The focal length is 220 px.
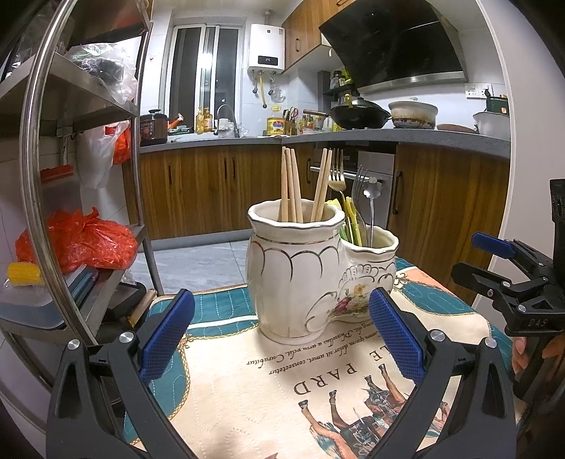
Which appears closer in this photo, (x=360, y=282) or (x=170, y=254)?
(x=360, y=282)

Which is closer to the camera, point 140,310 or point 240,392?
point 240,392

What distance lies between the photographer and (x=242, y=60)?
170.8cm

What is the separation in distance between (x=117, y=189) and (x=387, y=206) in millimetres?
1521

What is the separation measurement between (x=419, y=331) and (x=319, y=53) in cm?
186.0

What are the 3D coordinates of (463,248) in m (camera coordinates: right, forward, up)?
(0.493, 0.426, -0.043)

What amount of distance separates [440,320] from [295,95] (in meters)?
2.092

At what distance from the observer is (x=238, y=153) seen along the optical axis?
4.786ft

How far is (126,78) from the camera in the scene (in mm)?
333

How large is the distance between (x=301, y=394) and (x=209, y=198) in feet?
4.912

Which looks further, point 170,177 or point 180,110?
point 180,110

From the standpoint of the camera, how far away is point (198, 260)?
4.585 feet

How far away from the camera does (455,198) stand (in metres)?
0.436

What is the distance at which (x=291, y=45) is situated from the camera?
143.7cm

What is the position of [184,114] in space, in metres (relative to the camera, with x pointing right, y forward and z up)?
(-0.940, 1.763, 1.150)

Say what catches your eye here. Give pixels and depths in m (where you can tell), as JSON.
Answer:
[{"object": "tiled floor", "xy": [198, 261], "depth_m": 1.377}, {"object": "cream ceramic holder", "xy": [300, 275], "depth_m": 0.164}, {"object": "printed tablecloth", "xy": [283, 388], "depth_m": 0.152}, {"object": "steel rack", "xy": [31, 153]}]

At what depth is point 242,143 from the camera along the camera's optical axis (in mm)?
1433

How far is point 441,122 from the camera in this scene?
0.826m
